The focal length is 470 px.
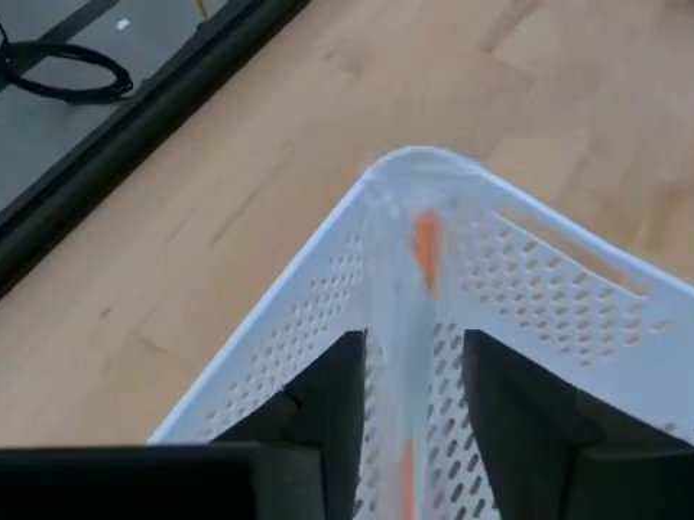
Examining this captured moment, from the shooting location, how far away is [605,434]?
0.059 m

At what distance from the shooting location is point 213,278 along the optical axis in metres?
0.236

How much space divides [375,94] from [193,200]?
0.124m

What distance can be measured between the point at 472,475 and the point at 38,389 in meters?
0.197

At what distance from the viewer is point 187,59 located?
270 millimetres

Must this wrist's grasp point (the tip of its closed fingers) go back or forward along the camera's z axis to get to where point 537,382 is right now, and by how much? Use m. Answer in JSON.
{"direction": "back", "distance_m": 0.033}

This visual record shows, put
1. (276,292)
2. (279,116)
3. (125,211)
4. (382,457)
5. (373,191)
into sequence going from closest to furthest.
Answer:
(276,292) → (373,191) → (382,457) → (125,211) → (279,116)

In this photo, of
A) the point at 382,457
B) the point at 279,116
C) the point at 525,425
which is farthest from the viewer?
the point at 279,116

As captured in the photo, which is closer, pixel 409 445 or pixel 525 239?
pixel 525 239

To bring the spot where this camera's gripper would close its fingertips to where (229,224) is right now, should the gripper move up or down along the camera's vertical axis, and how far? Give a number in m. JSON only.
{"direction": "up", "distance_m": 0.039}

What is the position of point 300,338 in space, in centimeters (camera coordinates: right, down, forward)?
(-1.8, 3.1, 18.4)

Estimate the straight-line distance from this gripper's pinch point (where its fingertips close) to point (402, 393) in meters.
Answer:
0.111

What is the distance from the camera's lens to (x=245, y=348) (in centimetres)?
14.5

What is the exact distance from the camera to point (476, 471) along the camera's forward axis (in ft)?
0.657

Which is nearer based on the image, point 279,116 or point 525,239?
point 525,239

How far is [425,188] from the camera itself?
0.577 ft

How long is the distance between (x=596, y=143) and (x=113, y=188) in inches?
10.88

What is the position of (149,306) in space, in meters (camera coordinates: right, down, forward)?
(-0.095, 0.023, 0.230)

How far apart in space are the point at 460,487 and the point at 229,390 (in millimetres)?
113

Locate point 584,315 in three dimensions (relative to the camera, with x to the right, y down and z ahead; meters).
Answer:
(0.095, 0.022, 0.183)

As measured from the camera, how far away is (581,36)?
12.11 inches

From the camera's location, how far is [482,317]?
222 mm

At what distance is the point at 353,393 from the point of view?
0.079m

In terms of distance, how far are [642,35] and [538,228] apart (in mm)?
243

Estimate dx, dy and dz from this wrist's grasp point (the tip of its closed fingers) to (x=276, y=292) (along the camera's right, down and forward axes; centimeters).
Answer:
(-3.6, -1.0, 3.5)

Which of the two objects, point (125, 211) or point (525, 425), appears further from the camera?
point (125, 211)

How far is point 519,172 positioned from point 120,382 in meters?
0.233
